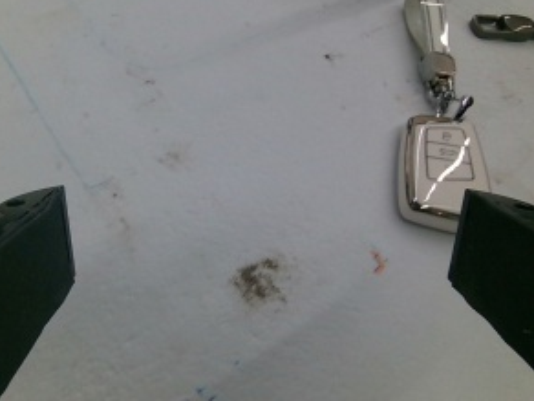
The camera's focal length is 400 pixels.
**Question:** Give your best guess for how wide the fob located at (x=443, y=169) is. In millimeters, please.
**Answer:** about 42mm

